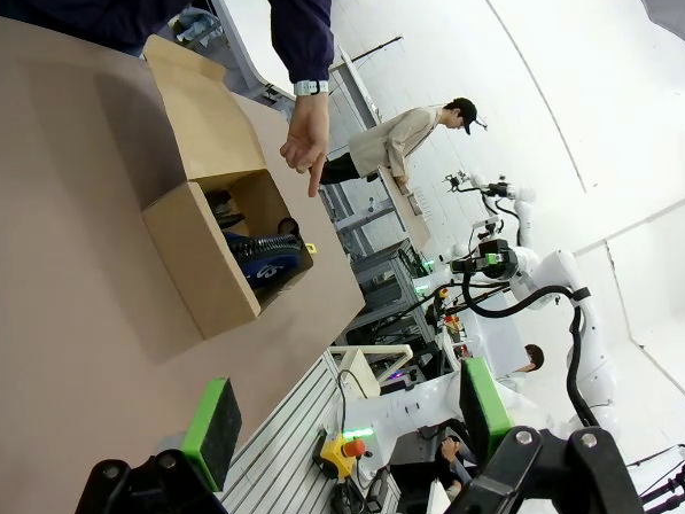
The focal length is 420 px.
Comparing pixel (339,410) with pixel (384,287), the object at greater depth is pixel (384,287).
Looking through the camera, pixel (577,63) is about 350.6 cm away.
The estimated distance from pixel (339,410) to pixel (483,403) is 98.7 cm.
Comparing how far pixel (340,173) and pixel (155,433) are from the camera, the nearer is pixel (155,433).
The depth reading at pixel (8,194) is 30.0 cm.
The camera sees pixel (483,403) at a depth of 11.4 cm.
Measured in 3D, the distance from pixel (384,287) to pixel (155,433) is 260.1 cm.
